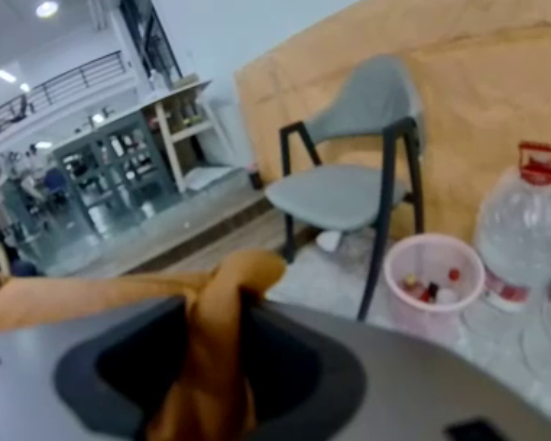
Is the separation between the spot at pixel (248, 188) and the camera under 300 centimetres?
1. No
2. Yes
2
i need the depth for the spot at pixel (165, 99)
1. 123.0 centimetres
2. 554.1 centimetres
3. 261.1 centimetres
1
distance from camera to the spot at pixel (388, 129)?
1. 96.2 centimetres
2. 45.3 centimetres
2
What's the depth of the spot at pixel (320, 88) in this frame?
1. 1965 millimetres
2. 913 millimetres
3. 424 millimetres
2
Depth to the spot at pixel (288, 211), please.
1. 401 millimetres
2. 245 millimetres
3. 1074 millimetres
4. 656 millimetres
4
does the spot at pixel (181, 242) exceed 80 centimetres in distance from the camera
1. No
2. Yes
2
